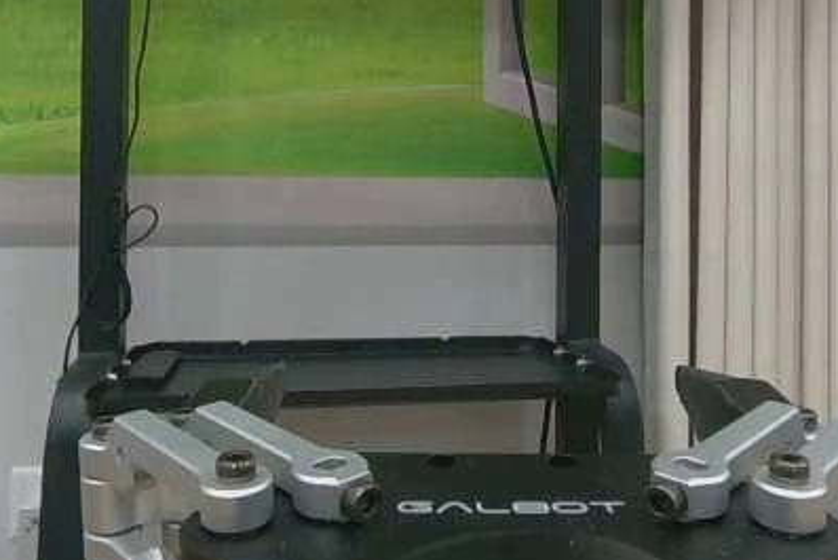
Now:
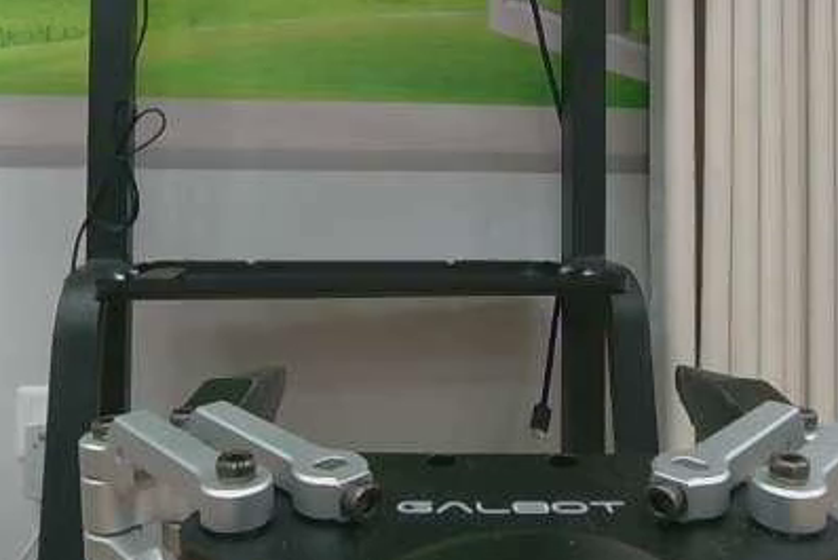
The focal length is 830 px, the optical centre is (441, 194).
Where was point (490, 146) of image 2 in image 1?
[485, 220]
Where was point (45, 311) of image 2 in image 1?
[38, 400]
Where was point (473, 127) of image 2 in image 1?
[468, 201]
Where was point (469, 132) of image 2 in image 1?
[464, 206]
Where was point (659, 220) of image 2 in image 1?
[653, 300]
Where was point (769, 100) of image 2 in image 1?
[764, 182]
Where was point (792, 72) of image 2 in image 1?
[787, 154]
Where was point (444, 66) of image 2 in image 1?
[438, 140]
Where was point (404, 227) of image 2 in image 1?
[398, 302]
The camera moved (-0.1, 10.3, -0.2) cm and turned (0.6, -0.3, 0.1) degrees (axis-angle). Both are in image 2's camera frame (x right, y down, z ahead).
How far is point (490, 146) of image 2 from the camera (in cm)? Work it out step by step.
Match in image 1: (485, 220)
Lens distortion: small
Without the rotation = (485, 220) rotated by (-0.6, 0.3, -0.1) degrees = (489, 229)
Disparity in y = 229 - 146 = 83 px
Pixels from centre = 229 - 194 = 35 px
Depth = (focal length * move down - pixels from centre * move ahead) / disparity = (830 * 10.3 - 35 * (-0.2)) / 83 = (8549 - (-7)) / 83 = 8556 / 83 = 103.1 cm
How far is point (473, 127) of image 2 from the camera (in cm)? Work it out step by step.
Match in image 1: (468, 201)
Lens distortion: small
Without the rotation = (468, 201) rotated by (-0.6, 0.3, -0.1) degrees = (472, 210)
Disparity in y = 210 - 127 = 83 px
Pixels from centre = 210 - 194 = 16 px
Depth = (focal length * move down - pixels from centre * move ahead) / disparity = (830 * 10.3 - 16 * (-0.2)) / 83 = (8549 - (-3.2)) / 83 = 8552.2 / 83 = 103.0 cm
